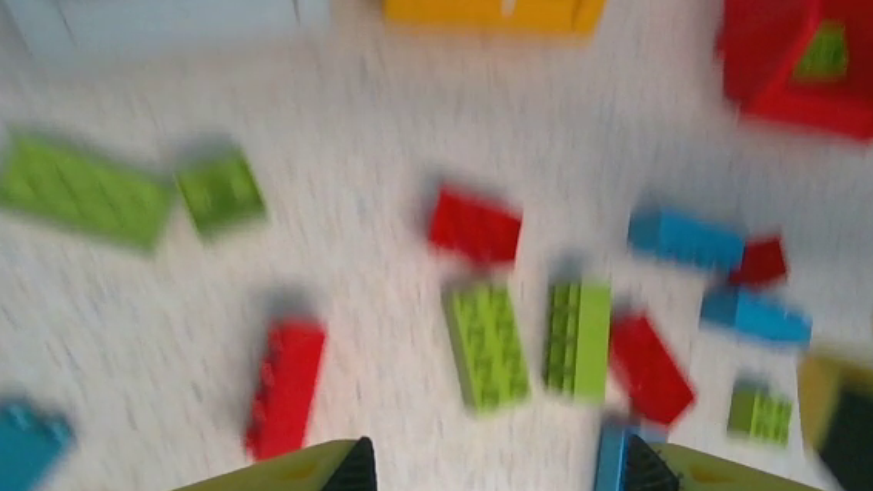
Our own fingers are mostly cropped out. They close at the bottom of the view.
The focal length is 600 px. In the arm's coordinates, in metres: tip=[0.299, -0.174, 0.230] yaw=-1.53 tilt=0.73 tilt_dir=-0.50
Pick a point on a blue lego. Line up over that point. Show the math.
Blue lego: pixel (662, 233)
Going straight down, the gripper lands at: (324, 382)
Offset right in the image ~ 0.184 m
Offset up in the image ~ 0.080 m
Image right, in the arm's axes = (cos(yaw), sin(yaw)) = (cos(-1.53), sin(-1.53)) = (0.041, -0.999)
Image up, in the arm's axes = (-sin(yaw), cos(yaw)) = (0.999, 0.041)
Move = offset right * image right + offset up * image up = 0.184 * (0.041, -0.999) + 0.080 * (0.999, 0.041) = (0.087, -0.181) m
New position = tip + move = (0.299, -0.174) + (0.087, -0.181) = (0.386, -0.355) m
Distance to move = sqrt(0.087**2 + (-0.181)**2) = 0.201 m
Lined up already (within 0.02 m)? 0.201 >= 0.02, so no
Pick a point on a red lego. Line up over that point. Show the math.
Red lego: pixel (296, 344)
Going straight down, the gripper lands at: (324, 382)
Offset right in the image ~ -0.012 m
Offset up in the image ~ 0.018 m
Image right, in the arm's axes = (cos(yaw), sin(yaw)) = (cos(-1.53), sin(-1.53)) = (0.041, -0.999)
Image up, in the arm's axes = (-sin(yaw), cos(yaw)) = (0.999, 0.041)
Move = offset right * image right + offset up * image up = -0.012 * (0.041, -0.999) + 0.018 * (0.999, 0.041) = (0.017, 0.013) m
New position = tip + move = (0.299, -0.174) + (0.017, 0.013) = (0.316, -0.161) m
Distance to move = sqrt(0.017**2 + 0.013**2) = 0.021 m
Lined up already (within 0.02 m)? 0.021 >= 0.02, so no
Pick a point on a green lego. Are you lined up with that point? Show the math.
Green lego: pixel (70, 187)
Going straight down, the gripper lands at: (324, 382)
Offset right in the image ~ -0.106 m
Offset up in the image ~ 0.082 m
Image right, in the arm's axes = (cos(yaw), sin(yaw)) = (cos(-1.53), sin(-1.53)) = (0.041, -0.999)
Image up, in the arm's axes = (-sin(yaw), cos(yaw)) = (0.999, 0.041)
Move = offset right * image right + offset up * image up = -0.106 * (0.041, -0.999) + 0.082 * (0.999, 0.041) = (0.078, 0.109) m
New position = tip + move = (0.299, -0.174) + (0.078, 0.109) = (0.377, -0.065) m
Distance to move = sqrt(0.078**2 + 0.109**2) = 0.134 m
Lined up (within 0.02 m)? 0.134 >= 0.02, so no
